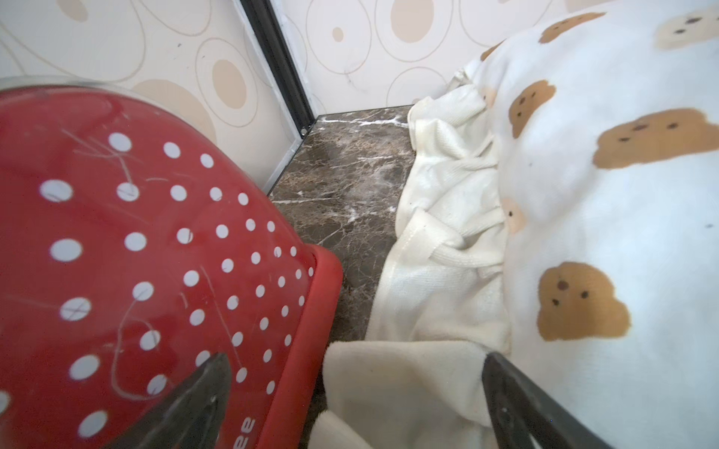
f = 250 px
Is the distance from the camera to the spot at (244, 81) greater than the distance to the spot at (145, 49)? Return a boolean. True
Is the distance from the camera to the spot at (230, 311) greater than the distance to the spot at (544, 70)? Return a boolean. False
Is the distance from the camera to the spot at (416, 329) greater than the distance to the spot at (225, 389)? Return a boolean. True
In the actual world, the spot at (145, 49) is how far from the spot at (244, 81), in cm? 13.4 centimetres.
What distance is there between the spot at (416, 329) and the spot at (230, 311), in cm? 10.8 centimetres.
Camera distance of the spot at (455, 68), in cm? 36.9 centimetres.
